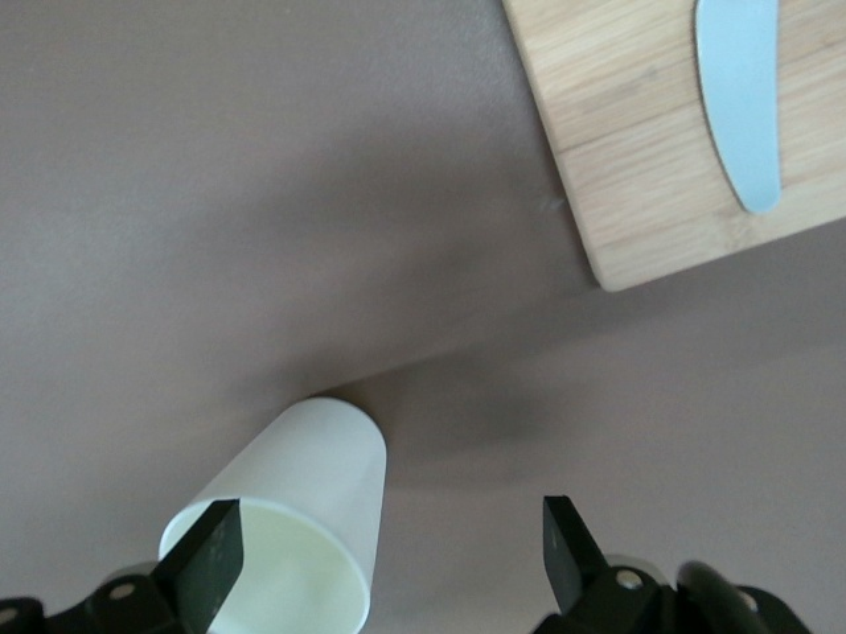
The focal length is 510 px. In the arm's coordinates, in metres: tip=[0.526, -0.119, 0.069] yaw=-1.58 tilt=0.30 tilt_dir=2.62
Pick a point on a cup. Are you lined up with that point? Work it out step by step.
Cup: at (307, 481)
Going straight down, the gripper lands at: (426, 387)
Error right in the picture ≈ -0.035 m
Error up in the picture ≈ -0.005 m
Picture right, in the arm's axes = (cos(yaw), sin(yaw)) = (cos(-1.58), sin(-1.58)) = (-0.009, -1.000)
Picture up, in the arm's axes = (-sin(yaw), cos(yaw)) = (1.000, -0.009)
Move = error right * picture right + error up * picture up = -0.035 * (-0.009, -1.000) + (-0.005) * (1.000, -0.009) = (-0.005, 0.035) m
Goal = tip + move = (0.526, -0.119) + (-0.005, 0.035) = (0.521, -0.084) m
Length of the move = sqrt((-0.005)^2 + 0.035^2) = 0.035 m
Lined up (within 0.02 m)? 0.035 >= 0.02, so no
